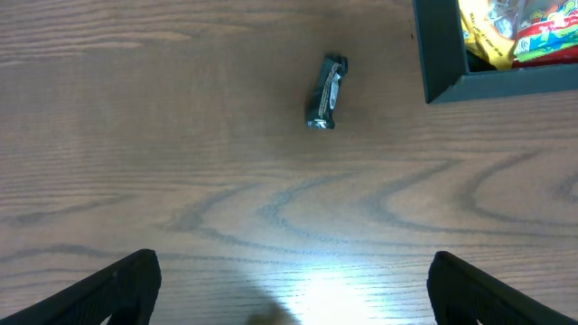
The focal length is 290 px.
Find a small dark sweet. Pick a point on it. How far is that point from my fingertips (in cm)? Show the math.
Where the fingertips would meet: pixel (288, 266), depth ≈ 9.5 cm
Small dark sweet: pixel (334, 68), depth ≈ 30.7 cm
Forward = object depth − fingertip depth = 30.7 − 9.5 = 21.2 cm
Right of the fingertips ≈ 4.6 cm
Down from the fingertips ≈ -13.3 cm
Total distance = √(forward² + right² + down²) = √(21.2² + 4.6² + (-13.3)²) = 25.4 cm
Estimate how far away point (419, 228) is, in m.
0.31
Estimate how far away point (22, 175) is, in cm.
34.9
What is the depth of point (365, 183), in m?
0.32
